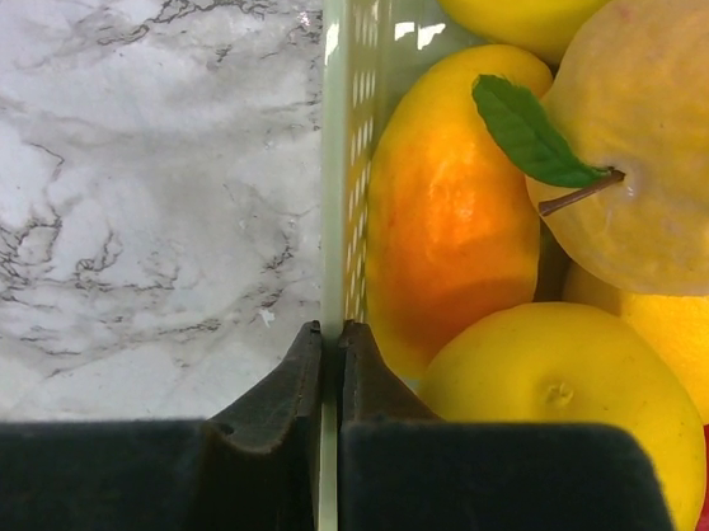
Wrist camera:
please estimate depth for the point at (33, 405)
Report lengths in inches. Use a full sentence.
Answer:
From where the picture was taken, the point at (33, 405) is about 10.3 in away.
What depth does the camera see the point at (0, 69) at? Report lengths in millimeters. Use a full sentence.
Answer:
The point at (0, 69) is at a depth of 198 mm.
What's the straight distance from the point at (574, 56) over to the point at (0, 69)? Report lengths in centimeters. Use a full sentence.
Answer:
The vector from the point at (574, 56) to the point at (0, 69) has a length of 21.0 cm.
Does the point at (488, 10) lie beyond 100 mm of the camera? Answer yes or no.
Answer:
yes
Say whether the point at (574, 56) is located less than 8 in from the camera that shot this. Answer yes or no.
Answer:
yes
